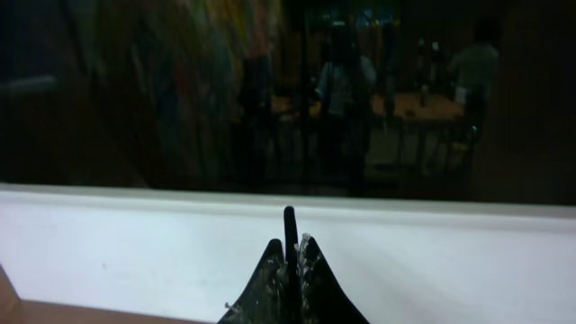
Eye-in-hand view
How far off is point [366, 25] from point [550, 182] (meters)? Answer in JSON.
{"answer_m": 0.444}
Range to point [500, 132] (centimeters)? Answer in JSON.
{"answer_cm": 51.5}
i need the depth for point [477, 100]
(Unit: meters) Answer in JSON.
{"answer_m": 0.501}
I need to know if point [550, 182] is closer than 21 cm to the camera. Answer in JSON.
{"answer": false}
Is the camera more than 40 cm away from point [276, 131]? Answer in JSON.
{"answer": true}
